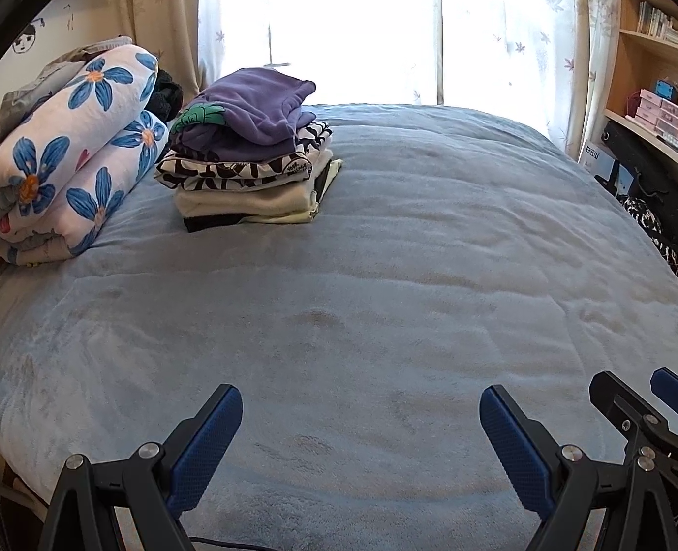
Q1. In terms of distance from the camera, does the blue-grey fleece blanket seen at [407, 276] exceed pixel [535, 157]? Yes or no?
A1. No

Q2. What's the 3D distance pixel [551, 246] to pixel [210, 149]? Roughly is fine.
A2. Estimated: 58 cm.

